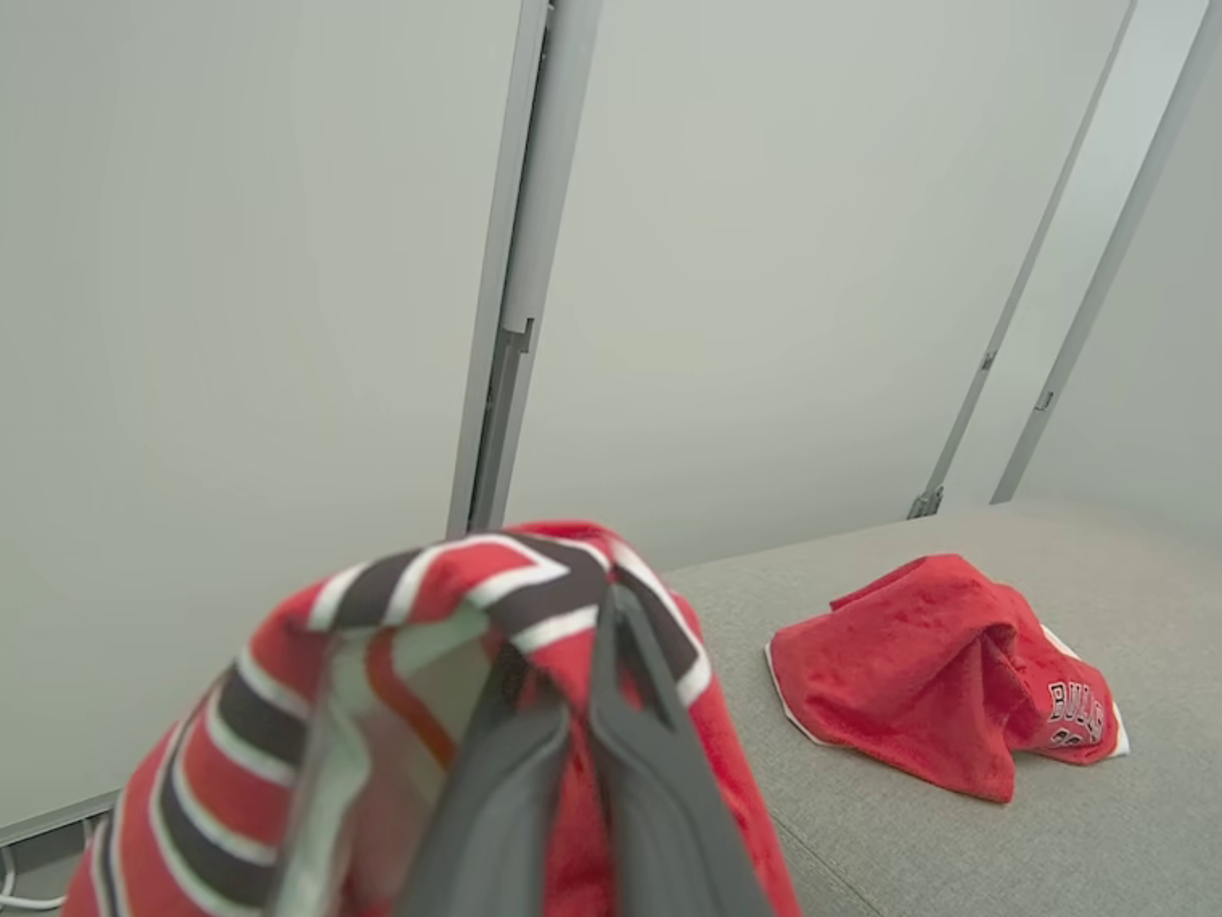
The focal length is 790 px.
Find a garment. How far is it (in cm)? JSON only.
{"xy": [930, 681], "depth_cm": 44.6}
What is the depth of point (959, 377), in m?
1.399
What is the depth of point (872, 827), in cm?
42.7
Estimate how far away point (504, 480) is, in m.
0.813
